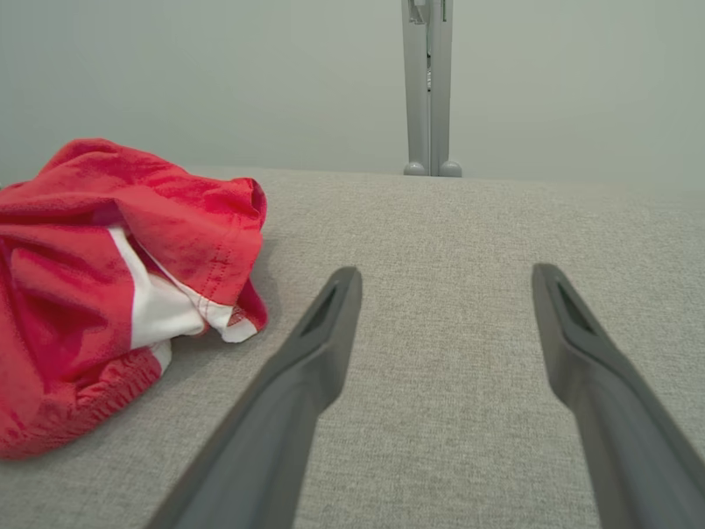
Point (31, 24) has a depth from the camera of 70.3 cm.
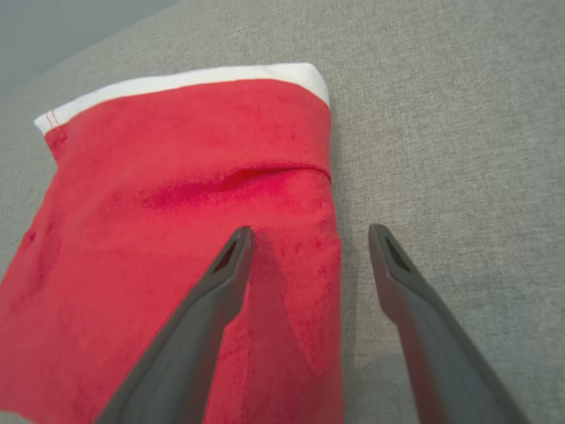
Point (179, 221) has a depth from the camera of 15.3 cm.
